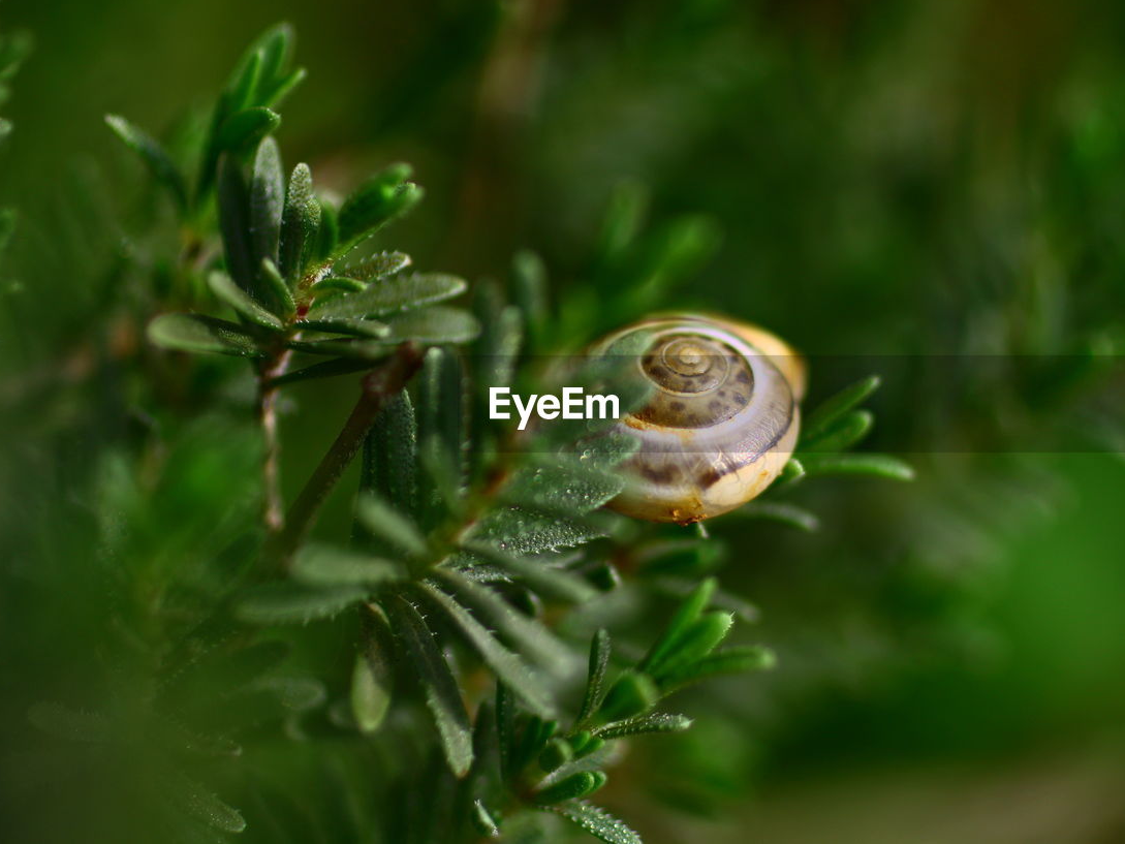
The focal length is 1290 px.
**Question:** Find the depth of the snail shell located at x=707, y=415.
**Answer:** approx. 8.9 centimeters

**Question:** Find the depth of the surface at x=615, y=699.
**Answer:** approx. 8.2 centimeters

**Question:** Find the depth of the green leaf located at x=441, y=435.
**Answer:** approx. 7.9 centimeters

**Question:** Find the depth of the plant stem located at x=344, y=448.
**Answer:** approx. 7.9 centimeters

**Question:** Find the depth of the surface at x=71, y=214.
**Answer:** approx. 10.7 centimeters

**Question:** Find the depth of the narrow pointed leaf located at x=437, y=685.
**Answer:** approx. 7.8 centimeters

